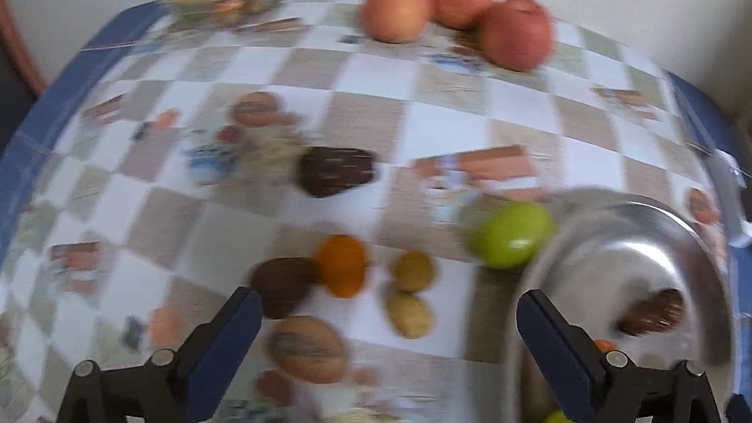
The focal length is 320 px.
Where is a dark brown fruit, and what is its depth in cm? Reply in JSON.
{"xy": [280, 281], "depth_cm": 16.5}
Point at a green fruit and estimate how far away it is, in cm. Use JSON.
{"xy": [510, 238], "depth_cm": 17.1}
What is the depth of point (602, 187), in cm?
21.8
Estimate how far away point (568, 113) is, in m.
0.26
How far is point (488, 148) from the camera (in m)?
0.23
